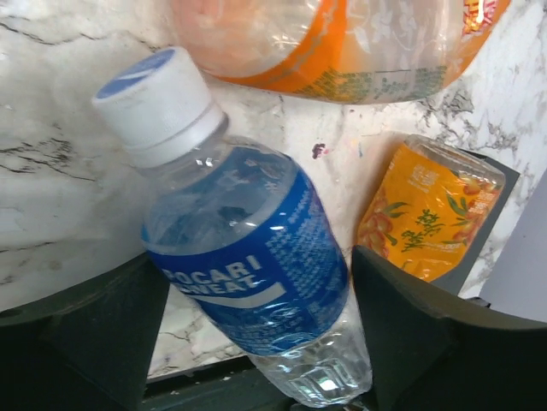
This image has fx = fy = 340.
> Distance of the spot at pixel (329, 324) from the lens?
Somewhere near 13.4 centimeters.
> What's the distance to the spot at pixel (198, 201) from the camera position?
That's 9.9 centimeters.
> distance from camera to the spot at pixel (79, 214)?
I'd say 12.4 centimeters.
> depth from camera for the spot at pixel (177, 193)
10.1 centimeters, roughly.
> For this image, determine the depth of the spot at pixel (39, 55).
It's roughly 9.9 centimeters from the lens.
